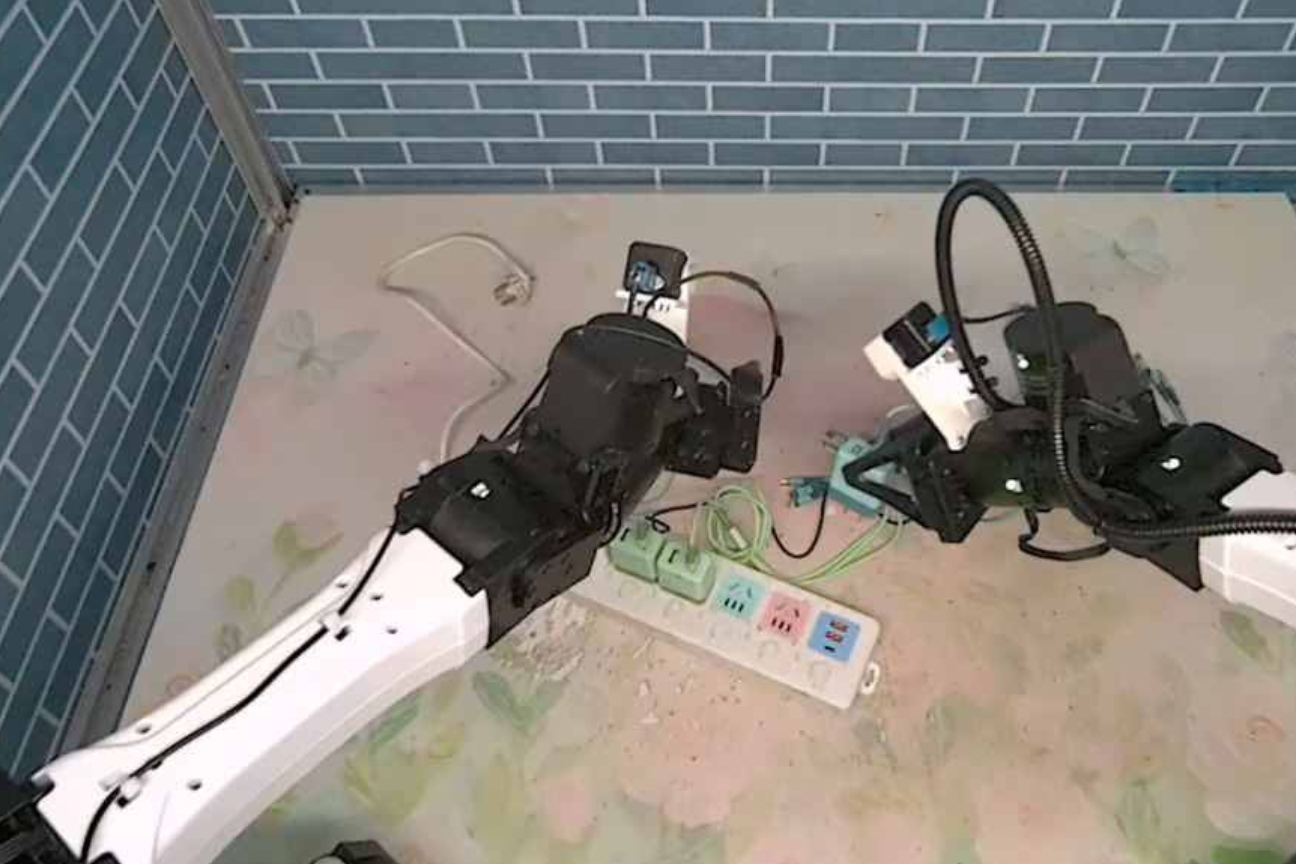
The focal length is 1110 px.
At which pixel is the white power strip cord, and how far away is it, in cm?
(520, 280), 113.7 cm
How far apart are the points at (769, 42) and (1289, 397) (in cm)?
61.9
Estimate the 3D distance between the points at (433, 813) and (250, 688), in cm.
43.4
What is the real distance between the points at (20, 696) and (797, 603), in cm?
59.9
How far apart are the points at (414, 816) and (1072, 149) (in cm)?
91.6
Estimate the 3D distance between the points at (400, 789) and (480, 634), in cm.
39.6
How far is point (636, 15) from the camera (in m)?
1.101
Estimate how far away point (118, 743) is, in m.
0.437
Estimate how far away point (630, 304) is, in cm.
64.6
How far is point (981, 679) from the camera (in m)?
0.894
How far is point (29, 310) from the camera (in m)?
0.859
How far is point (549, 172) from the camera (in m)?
1.278
